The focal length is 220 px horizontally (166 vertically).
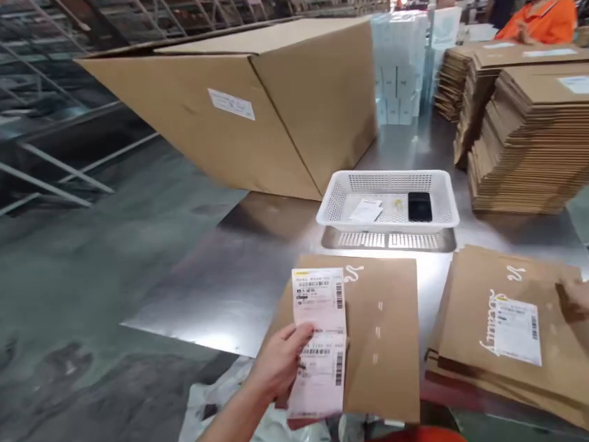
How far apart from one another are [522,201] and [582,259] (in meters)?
0.264

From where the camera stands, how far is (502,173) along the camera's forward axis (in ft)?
1.450

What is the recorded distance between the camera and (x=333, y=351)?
34.2 cm

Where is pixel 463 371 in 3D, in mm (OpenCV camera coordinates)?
(289, 360, 328)

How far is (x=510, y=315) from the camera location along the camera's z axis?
33.5 cm

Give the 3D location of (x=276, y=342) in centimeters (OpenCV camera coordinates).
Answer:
(-2.3, 23.8, 36.4)

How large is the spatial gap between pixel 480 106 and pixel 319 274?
0.802 m

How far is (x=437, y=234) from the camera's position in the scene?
600 millimetres

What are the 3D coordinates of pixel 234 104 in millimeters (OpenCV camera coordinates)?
(-128, -356, 586)

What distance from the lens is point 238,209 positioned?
1.052m

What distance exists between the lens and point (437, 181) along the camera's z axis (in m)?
0.636

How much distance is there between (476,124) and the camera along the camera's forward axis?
575 mm

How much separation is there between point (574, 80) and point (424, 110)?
1182 millimetres

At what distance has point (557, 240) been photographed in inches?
17.23

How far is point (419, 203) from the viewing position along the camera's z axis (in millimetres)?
695
